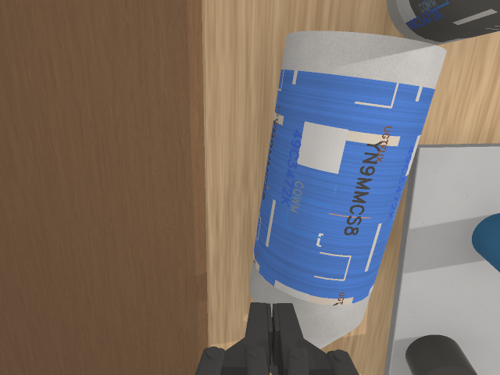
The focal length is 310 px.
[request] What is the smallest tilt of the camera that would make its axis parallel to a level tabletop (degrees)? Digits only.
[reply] 70
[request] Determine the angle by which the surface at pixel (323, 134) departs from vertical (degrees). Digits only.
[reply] 68
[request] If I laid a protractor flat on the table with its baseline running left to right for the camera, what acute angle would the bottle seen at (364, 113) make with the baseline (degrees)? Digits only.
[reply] 83
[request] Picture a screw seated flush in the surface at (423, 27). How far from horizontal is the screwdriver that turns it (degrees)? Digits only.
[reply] 0
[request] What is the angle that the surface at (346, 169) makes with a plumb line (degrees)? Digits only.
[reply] 88
